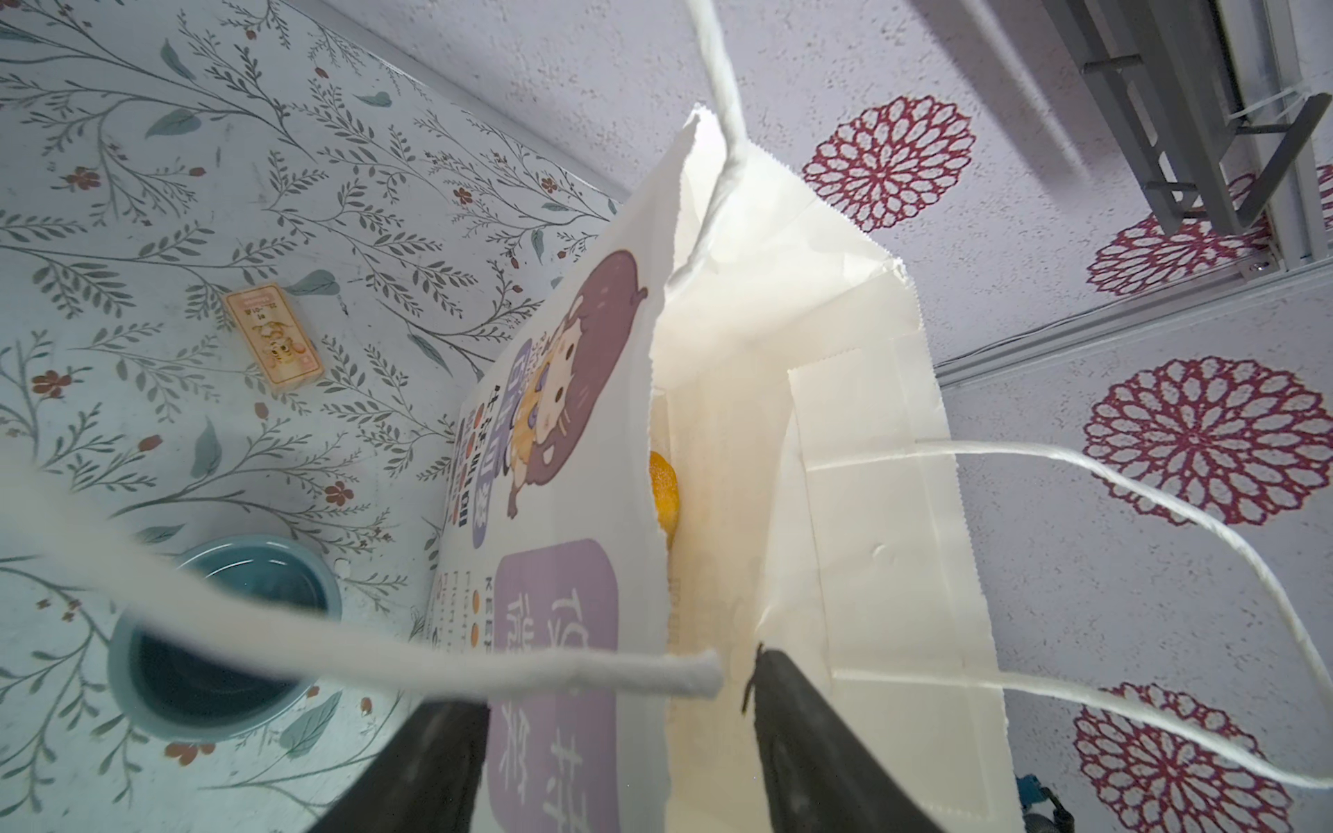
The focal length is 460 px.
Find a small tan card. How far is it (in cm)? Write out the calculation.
Position in the image: (280, 345)
Endpoints: (249, 289), (301, 384)
Size in the image = √((301 − 249)² + (384 − 289)²) = 108 px
Real size ≈ 6.2 cm
Depth = focal length × real size ÷ size in the image = 460 × 6.2 ÷ 108 = 26.4 cm
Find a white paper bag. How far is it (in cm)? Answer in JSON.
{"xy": [770, 325], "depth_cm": 22.4}
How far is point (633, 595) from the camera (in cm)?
9.1
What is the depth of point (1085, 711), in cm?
61.6
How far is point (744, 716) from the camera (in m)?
0.199
